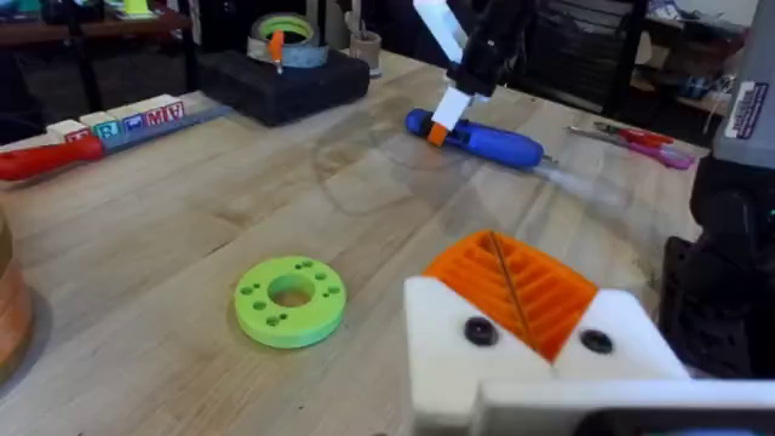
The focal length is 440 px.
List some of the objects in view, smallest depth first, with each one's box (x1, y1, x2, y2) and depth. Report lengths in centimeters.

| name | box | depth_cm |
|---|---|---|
| green plastic disc | [234, 257, 346, 349] | 36.7 |
| black case | [199, 50, 369, 126] | 60.8 |
| blue electric screwdriver | [406, 108, 547, 170] | 61.1 |
| tape roll | [247, 13, 328, 68] | 66.7 |
| brown cup | [350, 31, 381, 78] | 83.8 |

